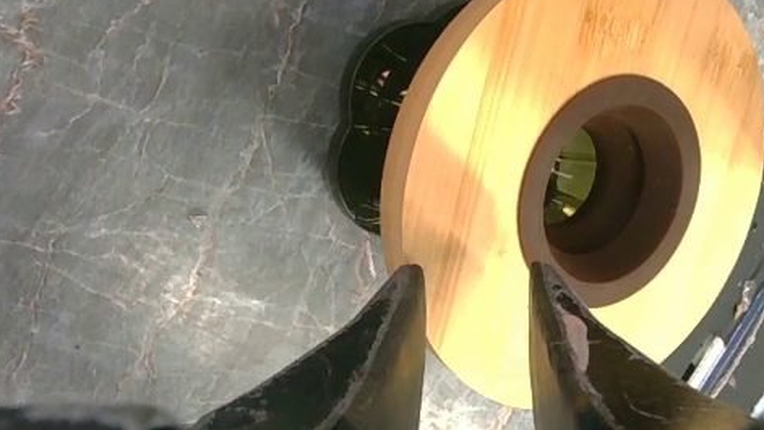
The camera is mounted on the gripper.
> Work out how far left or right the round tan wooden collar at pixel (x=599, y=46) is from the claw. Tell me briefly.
Looks like 3.0 centimetres to the right.
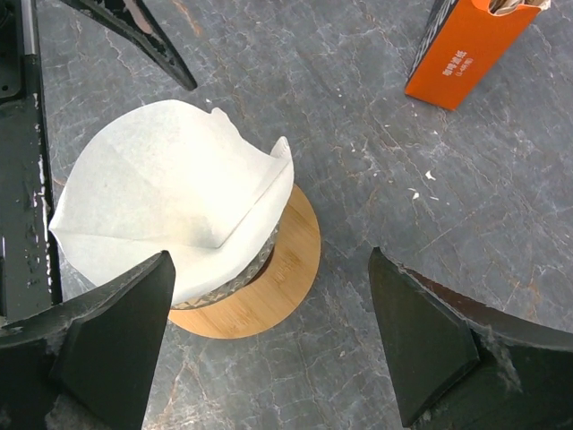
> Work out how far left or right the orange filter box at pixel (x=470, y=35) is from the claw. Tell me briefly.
Looks like 15.0 centimetres to the right.
